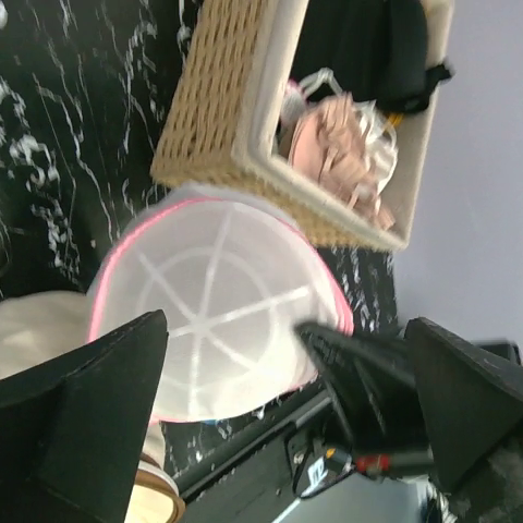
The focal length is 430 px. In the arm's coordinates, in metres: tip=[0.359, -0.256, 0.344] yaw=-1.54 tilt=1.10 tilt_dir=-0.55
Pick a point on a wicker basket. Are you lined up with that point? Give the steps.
Wicker basket: pixel (218, 136)
Spot straight below the gripper: (113, 292)
Gap right in the picture ≈ 0.133 m
Gap up in the picture ≈ 0.131 m
Picture right, in the arm's axes = (cos(yaw), sin(yaw)) = (cos(-1.54), sin(-1.54)) = (0.031, -1.000)
Picture up, in the arm's axes = (-sin(yaw), cos(yaw)) = (1.000, 0.031)
Move = gap right × picture right + gap up × picture up = 0.133 × (0.031, -1.000) + 0.131 × (1.000, 0.031) = (0.135, -0.129) m
Goal = tip + move = (0.359, -0.256) + (0.135, -0.129) = (0.494, -0.385) m
Length of the move = √(0.135² + (-0.129)²) = 0.187 m
Lined up (within 0.02 m)? 0.187 ≥ 0.02, so no
